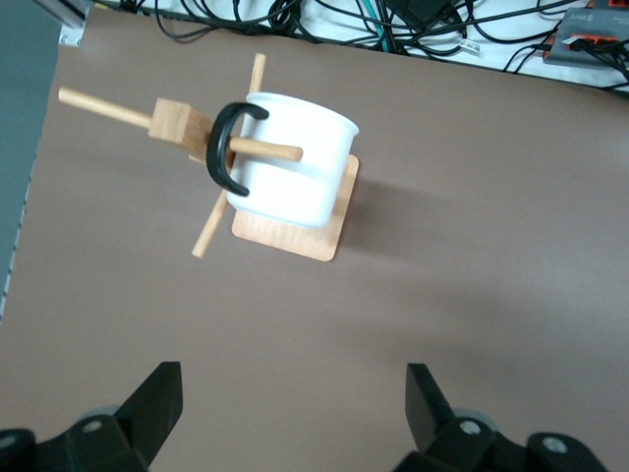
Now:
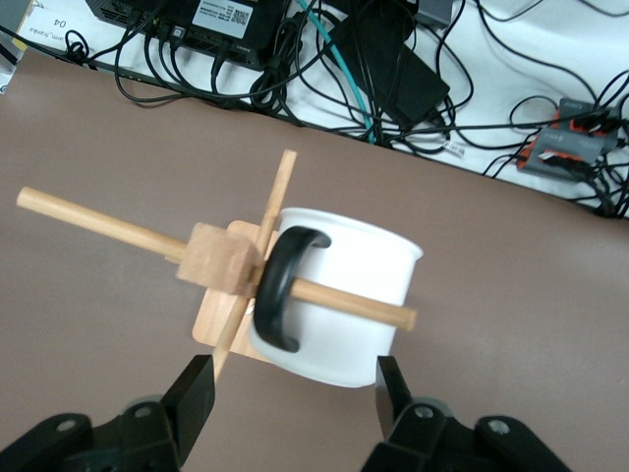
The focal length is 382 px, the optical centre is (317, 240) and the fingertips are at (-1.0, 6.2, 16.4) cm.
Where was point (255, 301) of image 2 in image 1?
[206, 157]
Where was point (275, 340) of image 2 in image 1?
[226, 185]
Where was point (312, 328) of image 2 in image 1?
[257, 180]
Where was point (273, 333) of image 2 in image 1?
[221, 178]
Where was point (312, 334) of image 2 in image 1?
[258, 185]
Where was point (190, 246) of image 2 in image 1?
[154, 115]
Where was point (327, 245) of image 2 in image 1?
[265, 117]
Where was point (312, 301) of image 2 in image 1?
[241, 151]
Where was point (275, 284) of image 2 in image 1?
[216, 141]
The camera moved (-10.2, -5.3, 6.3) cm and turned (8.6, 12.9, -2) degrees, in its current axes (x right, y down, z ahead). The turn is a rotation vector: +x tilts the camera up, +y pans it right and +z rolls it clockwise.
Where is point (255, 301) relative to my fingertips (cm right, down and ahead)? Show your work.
Match in image 1: (206, 157)
Lens distortion: small
Without the rotation = (206, 157) rotated by (-8.6, -12.9, 2) degrees = (111, 205)
Disparity in x = 111 - 255 = -144 px
Pixels from centre = 111 - 317 = -206 px
Depth = (focal length × move right - pixels from centre × move ahead) / disparity = (382 × (-10.2) - (-206) × 6.3) / (-144) = (-3896.4 - (-1297.8)) / (-144) = -2598.6 / (-144) = 18.0 cm
Right of the camera = (x - centre x) × depth / focal length = (255 - 317) × 18.0 / 382 = -2.9 cm
Down from the camera = (y - centre y) × depth / focal length = (301 - 240) × 18.0 / 382 = 2.9 cm
Offset = (right, down, depth) - fingertips = (-2.9, 2.9, 18.0) - (-1.0, 6.2, 16.4) = (-1.9, -3.3, 1.6) cm
Between the fingers? no
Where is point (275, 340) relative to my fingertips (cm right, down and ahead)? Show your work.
Match in image 1: (226, 185)
Lens distortion: small
Without the rotation = (226, 185) rotated by (-8.6, -12.9, 2) degrees = (131, 236)
Disparity in x = 131 - 275 = -144 px
Pixels from centre = 131 - 317 = -186 px
Depth = (focal length × move right - pixels from centre × move ahead) / disparity = (382 × (-10.2) - (-186) × 6.3) / (-144) = (-3896.4 - (-1171.8)) / (-144) = -2724.6 / (-144) = 18.9 cm
Right of the camera = (x - centre x) × depth / focal length = (275 - 317) × 18.9 / 382 = -2.1 cm
Down from the camera = (y - centre y) × depth / focal length = (340 - 240) × 18.9 / 382 = 4.9 cm
Offset = (right, down, depth) - fingertips = (-2.1, 4.9, 18.9) - (-1.0, 6.2, 16.4) = (-1.1, -1.3, 2.5) cm
Between the fingers? no
